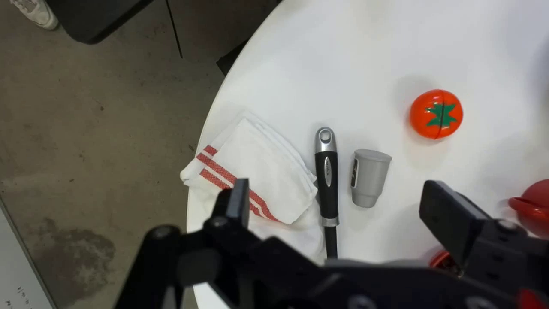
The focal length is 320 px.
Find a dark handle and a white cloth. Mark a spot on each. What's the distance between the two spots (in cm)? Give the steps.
Dark handle: pixel (327, 190), depth ~ 41.5 cm
White cloth: pixel (250, 153), depth ~ 42.7 cm
Offset across the image ~ 11.2 cm
Depth offset = 42.7 - 41.5 = 1.2 cm
Distance = sqrt(offset across the image**2 + depth offset**2) = sqrt(11.2**2 + 1.2**2) = 11.3 cm
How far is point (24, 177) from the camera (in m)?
1.396
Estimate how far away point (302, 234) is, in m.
0.431
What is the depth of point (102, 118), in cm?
132.0
